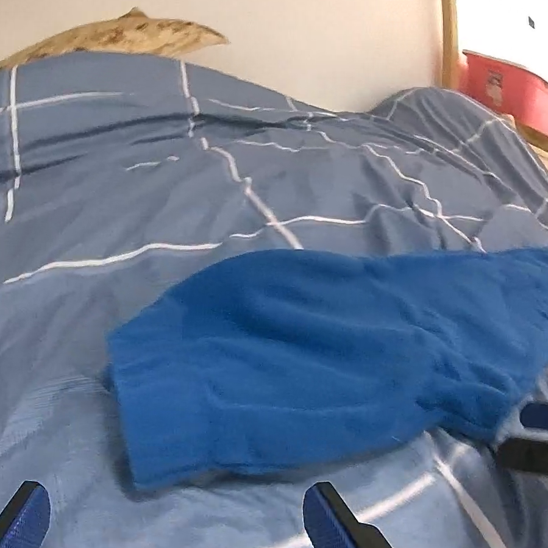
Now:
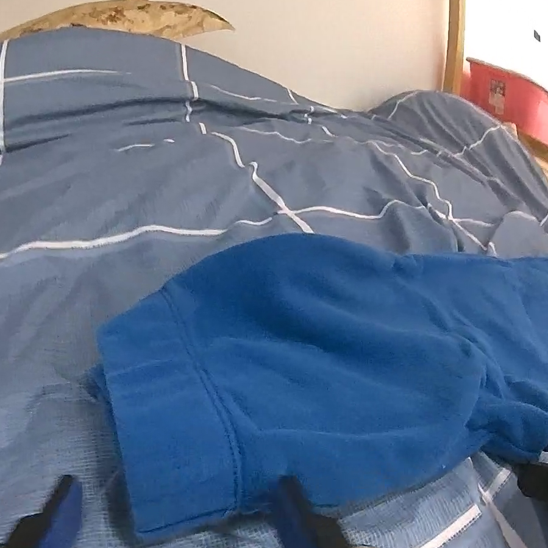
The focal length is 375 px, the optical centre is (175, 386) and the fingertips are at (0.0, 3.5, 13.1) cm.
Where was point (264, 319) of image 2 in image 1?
[241, 321]
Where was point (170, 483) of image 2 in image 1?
[158, 451]
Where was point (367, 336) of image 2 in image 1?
[329, 332]
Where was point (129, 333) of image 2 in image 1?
[131, 336]
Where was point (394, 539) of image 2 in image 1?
[352, 500]
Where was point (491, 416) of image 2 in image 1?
[444, 395]
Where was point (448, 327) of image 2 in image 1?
[415, 320]
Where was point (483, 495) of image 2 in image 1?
[438, 464]
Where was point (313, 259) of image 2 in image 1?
[284, 271]
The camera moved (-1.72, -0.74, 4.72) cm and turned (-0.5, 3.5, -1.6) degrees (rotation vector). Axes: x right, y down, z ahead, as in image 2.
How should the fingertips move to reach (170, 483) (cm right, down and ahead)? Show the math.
Match in image 1: (158, 451)
Lens distortion: small
Corrected for the turn = (158, 451) rotated by (0.5, -3.5, 1.6) degrees = (133, 447)
Disparity in x = 133 - 170 = -37 px
Pixels from centre = 133 - 175 = -42 px
Depth = (focal length * move right - pixels from centre * move ahead) / disparity = (375 * (-1.72) - (-42) * 4.72) / (-37) = (-645 - (-198.24)) / (-37) = -446.76 / (-37) = 12.1 cm
Right of the camera = (x - centre x) * depth / focal length = (170 - 175) * 12.1 / 375 = -0.2 cm
Down from the camera = (y - centre y) * depth / focal length = (483 - 386) * 12.1 / 375 = 3.1 cm
From the fingertips = (right, down, depth) - fingertips = (-0.2, 3.1, 12.1) - (0.0, 3.5, 13.1) = (-0.2, -0.4, -1.0) cm
Between the fingers? yes
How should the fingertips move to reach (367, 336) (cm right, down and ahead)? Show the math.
Match in image 1: (329, 332)
Lens distortion: too large to triangulate
Estimated depth ≈ 16.8 cm
Right of the camera ≈ 9.6 cm
Down from the camera ≈ -2.5 cm
From the fingertips = (right, down, depth) - fingertips = (9.6, -2.5, 16.8) - (0.0, 3.5, 13.1) = (9.6, -6.0, 3.7) cm
Between the fingers? no
